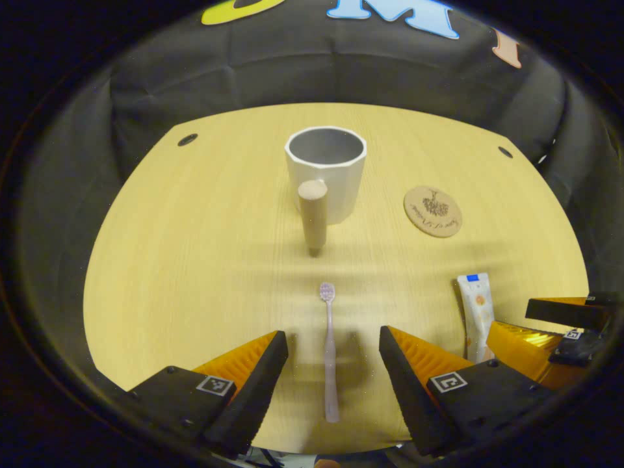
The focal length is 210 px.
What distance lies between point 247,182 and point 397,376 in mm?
322

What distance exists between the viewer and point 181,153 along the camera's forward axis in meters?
0.381

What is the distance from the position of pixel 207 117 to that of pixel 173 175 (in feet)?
0.998

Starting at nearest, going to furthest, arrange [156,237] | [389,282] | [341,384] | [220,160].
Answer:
[341,384] → [389,282] → [156,237] → [220,160]

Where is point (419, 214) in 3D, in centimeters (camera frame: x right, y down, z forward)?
(15.1, -3.2, 26.4)

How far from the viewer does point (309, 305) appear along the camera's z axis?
0.205 metres

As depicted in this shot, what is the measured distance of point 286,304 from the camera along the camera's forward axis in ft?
0.673

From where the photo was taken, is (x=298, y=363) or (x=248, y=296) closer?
(x=298, y=363)

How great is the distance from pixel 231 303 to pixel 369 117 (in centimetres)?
51.6

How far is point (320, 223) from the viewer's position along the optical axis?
0.588ft

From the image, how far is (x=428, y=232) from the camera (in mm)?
248

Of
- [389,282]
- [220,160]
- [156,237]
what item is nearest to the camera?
[389,282]

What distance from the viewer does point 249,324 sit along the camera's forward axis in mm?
193

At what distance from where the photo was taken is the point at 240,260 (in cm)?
23.4

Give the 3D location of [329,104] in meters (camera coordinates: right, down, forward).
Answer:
(0.039, -0.399, 0.459)

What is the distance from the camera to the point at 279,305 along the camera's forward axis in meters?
0.204

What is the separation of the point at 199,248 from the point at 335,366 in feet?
0.749

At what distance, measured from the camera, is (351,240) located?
246mm

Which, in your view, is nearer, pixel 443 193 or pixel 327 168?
pixel 327 168

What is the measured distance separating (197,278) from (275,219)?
13.1cm

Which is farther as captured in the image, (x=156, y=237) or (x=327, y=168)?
(x=156, y=237)

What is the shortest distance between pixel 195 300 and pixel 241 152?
0.978ft

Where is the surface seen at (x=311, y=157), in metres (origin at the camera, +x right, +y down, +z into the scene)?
(-0.002, -0.110, 0.249)
